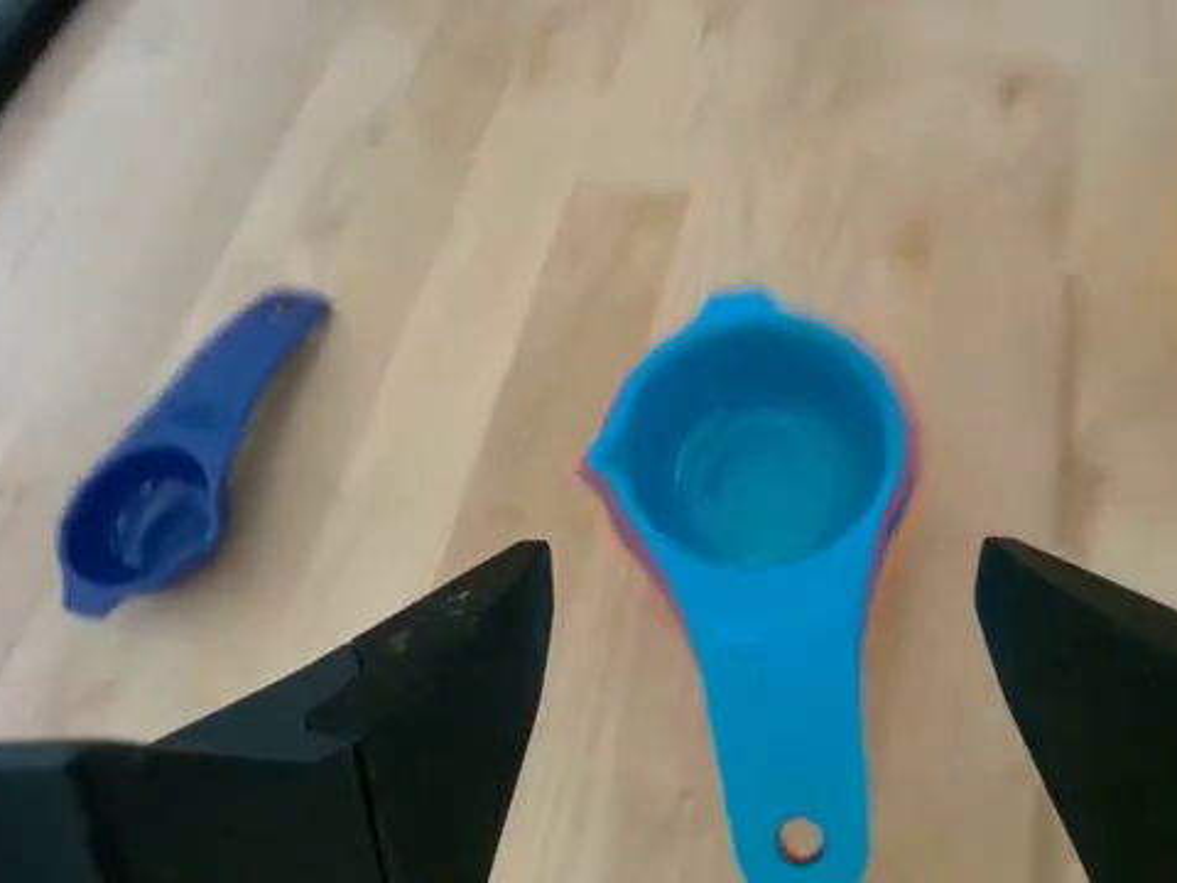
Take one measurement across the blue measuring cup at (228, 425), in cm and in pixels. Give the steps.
Physical size ~ 13.2 cm
Endpoints: (68, 608), (329, 312)
Size in pixels = sqrt((329 - 68)**2 + (608 - 312)**2) = 395 px
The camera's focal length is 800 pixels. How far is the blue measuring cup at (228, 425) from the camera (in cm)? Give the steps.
Distance = focal length * physical size / size in pixels = 800 * 13.2 / 395 = 26.7 cm
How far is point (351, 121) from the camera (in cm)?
35.4
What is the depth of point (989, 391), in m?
0.260
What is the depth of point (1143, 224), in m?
0.278
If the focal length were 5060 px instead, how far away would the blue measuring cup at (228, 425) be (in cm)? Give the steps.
Distance = focal length * physical size / size in pixels = 5060 * 13.2 / 395 = 169.1 cm
